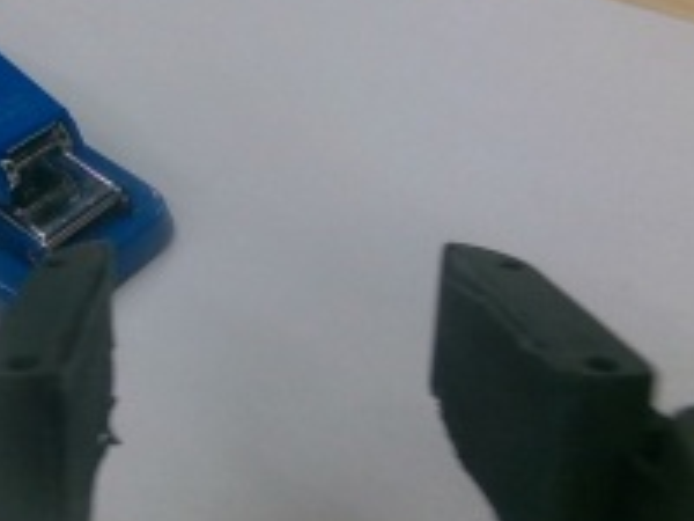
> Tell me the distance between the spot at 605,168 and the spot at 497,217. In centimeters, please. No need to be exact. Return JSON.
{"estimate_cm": 4}
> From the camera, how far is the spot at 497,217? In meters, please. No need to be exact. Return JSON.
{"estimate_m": 0.20}
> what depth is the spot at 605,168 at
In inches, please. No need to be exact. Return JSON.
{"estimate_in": 9}
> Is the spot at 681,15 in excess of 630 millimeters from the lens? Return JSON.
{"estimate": false}
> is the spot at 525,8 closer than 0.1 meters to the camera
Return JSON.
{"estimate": false}
